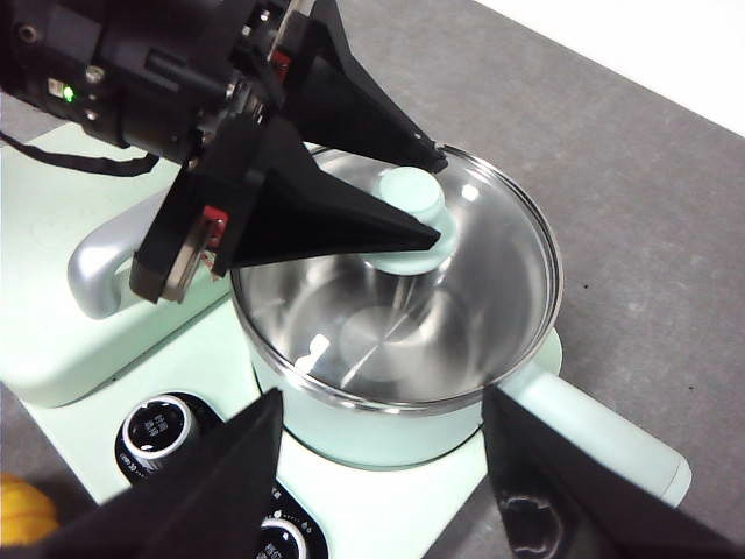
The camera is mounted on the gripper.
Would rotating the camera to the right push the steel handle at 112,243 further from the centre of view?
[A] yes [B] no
A
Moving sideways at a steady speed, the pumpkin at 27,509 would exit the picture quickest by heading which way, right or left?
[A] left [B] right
A
